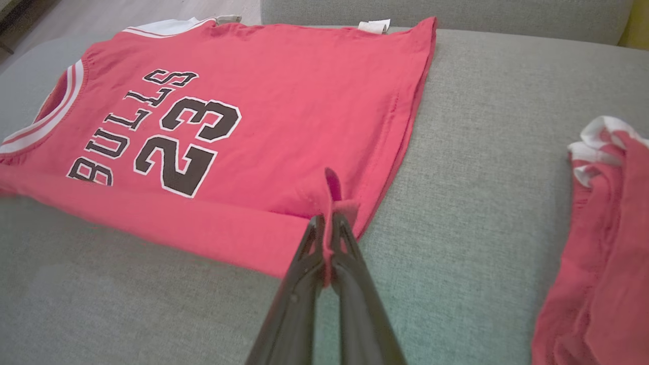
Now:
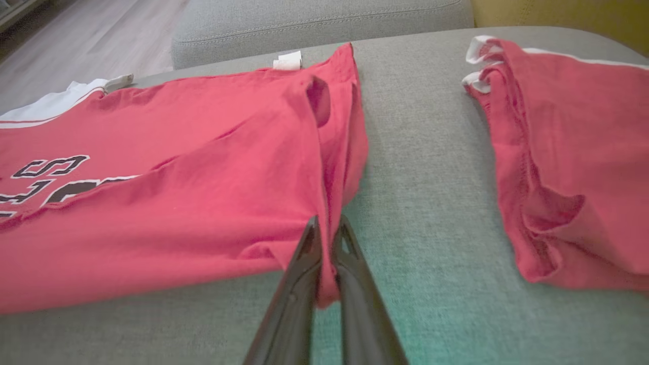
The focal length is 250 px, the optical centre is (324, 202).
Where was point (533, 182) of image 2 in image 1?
[579, 327]
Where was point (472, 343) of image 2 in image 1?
out of view
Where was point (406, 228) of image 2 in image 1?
[436, 301]
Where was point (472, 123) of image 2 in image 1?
[557, 204]
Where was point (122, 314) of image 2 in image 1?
[185, 287]
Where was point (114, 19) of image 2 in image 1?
out of view
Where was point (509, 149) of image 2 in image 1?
[577, 272]
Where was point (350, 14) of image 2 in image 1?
out of view
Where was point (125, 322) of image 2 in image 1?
[186, 295]
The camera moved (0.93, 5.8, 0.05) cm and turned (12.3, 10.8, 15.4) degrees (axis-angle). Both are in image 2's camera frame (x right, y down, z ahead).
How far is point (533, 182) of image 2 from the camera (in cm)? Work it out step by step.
Match in image 1: (579, 327)
Lens distortion: too large to triangulate
Depth ≈ 11.3 cm
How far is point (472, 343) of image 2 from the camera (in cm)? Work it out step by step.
Match in image 1: out of view, so can't triangulate
Depth ≈ 11.2 cm
